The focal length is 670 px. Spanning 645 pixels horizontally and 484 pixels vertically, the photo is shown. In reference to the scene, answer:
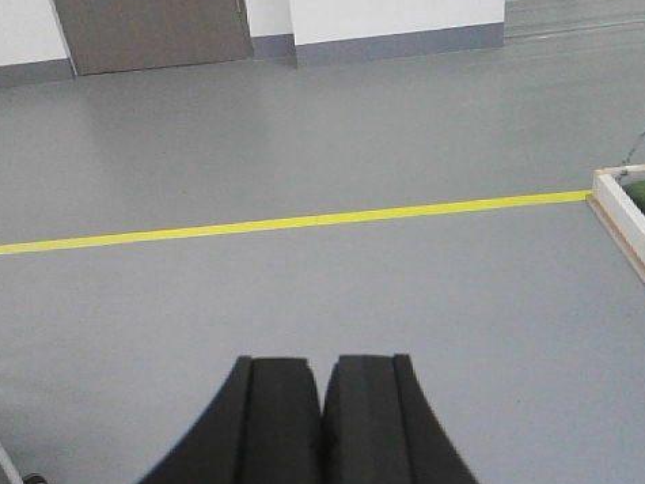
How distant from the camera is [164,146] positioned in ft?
8.402

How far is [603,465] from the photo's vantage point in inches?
44.71

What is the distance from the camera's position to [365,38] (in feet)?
10.075

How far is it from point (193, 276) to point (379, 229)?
52.1 centimetres

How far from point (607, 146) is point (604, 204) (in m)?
0.447

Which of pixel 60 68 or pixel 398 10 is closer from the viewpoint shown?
pixel 398 10

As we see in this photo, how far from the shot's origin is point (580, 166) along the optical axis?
2027 mm

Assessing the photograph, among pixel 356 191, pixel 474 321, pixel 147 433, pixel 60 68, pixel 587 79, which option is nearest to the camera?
pixel 147 433

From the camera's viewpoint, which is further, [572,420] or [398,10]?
[398,10]

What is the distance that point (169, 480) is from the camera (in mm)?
94

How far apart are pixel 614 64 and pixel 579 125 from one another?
61.5cm

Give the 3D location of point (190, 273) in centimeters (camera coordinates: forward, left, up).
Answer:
(178.8, 35.0, -8.5)

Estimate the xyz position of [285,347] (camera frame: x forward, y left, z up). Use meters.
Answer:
(1.482, 0.081, -0.232)

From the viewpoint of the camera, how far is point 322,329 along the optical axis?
152.3 cm

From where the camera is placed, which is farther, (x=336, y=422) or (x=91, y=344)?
(x=91, y=344)

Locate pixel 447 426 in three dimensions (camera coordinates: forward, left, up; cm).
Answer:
(123.7, -22.8, -33.6)

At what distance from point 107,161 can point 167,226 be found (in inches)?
24.59

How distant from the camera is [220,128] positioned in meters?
2.641

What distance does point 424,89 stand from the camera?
8.928 feet

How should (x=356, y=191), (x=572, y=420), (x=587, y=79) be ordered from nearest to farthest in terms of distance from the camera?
(x=572, y=420), (x=356, y=191), (x=587, y=79)

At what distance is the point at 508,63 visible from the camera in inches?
112.23

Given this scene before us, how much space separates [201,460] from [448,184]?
198.6cm

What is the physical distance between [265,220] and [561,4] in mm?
1971
